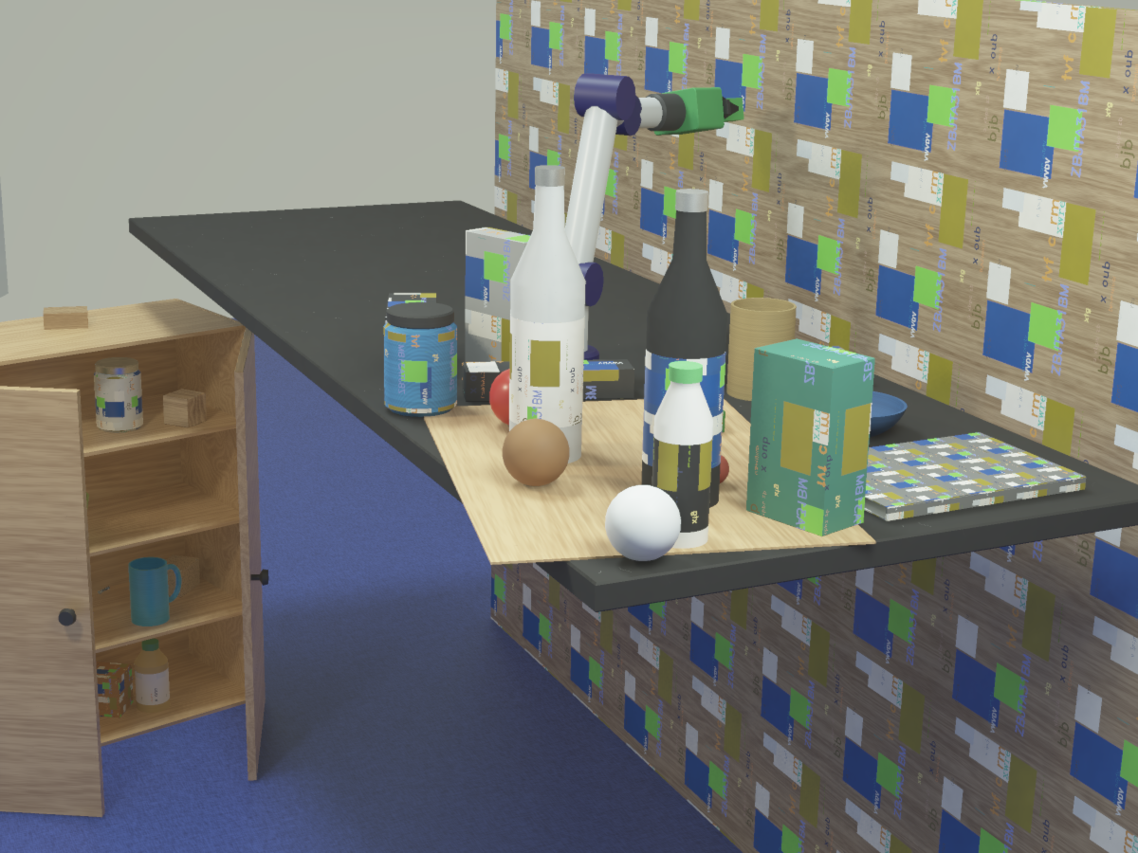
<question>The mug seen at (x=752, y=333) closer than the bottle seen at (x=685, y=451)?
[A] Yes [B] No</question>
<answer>[B]</answer>
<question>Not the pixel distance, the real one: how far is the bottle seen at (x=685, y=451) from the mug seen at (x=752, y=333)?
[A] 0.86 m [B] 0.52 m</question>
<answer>[B]</answer>
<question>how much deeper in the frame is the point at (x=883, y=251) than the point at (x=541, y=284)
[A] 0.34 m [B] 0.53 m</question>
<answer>[B]</answer>
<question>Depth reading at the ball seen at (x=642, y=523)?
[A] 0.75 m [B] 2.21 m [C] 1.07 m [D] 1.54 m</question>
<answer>[D]</answer>
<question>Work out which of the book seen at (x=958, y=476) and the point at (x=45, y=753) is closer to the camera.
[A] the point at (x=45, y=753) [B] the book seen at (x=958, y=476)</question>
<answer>[B]</answer>
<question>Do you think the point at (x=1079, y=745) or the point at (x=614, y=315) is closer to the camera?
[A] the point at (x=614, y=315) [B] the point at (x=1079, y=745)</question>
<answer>[B]</answer>
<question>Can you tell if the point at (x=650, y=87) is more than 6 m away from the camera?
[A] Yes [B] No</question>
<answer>[B]</answer>
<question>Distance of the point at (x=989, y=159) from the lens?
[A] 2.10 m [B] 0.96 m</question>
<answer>[A]</answer>
